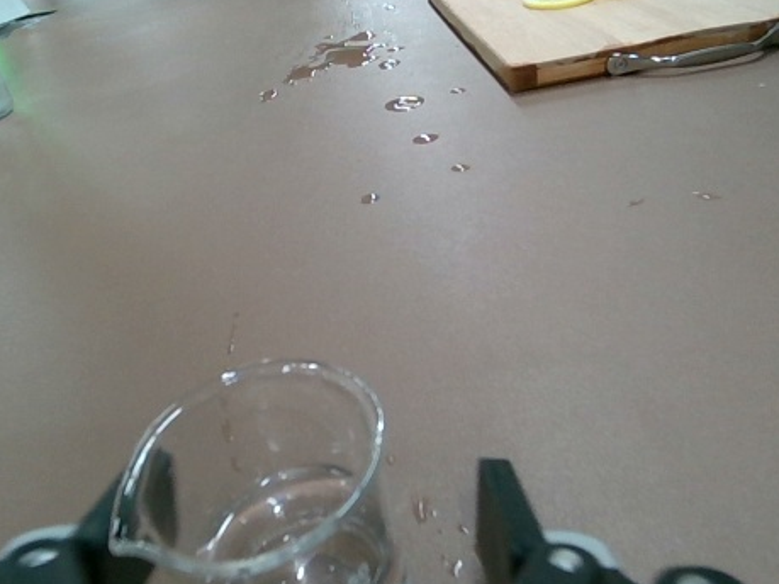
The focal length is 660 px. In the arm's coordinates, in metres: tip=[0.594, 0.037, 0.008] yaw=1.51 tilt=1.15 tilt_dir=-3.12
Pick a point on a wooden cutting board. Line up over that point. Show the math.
Wooden cutting board: at (703, 0)
Going straight down, the gripper lands at: (327, 481)
Gap right in the image ~ 0.252 m
Gap up in the image ~ 0.370 m
Image right, in the arm's axes = (cos(yaw), sin(yaw)) = (cos(1.51), sin(1.51)) = (0.061, 0.998)
Image up, in the arm's axes = (-sin(yaw), cos(yaw)) = (-0.998, 0.061)
Move = gap right * image right + gap up * image up = 0.252 * (0.061, 0.998) + 0.370 * (-0.998, 0.061) = (-0.354, 0.274) m
Goal = tip + move = (0.594, 0.037) + (-0.354, 0.274) = (0.240, 0.311) m
Distance to move = sqrt((-0.354)**2 + 0.274**2) = 0.448 m
Lined up to begin with (within 0.02 m)? 0.448 >= 0.02, so no
